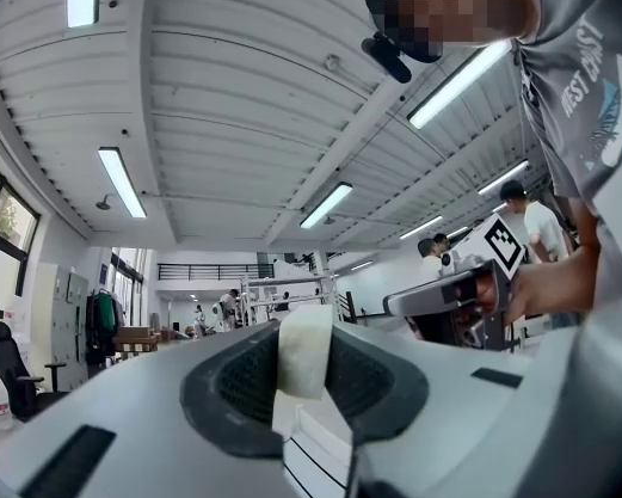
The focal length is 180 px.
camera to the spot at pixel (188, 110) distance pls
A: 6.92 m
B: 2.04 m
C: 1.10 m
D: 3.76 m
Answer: C: 1.10 m
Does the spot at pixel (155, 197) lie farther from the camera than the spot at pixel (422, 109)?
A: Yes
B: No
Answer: A: Yes
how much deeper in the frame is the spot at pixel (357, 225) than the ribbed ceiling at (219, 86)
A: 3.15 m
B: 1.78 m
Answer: A: 3.15 m
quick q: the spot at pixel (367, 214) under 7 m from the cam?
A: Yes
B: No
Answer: A: Yes
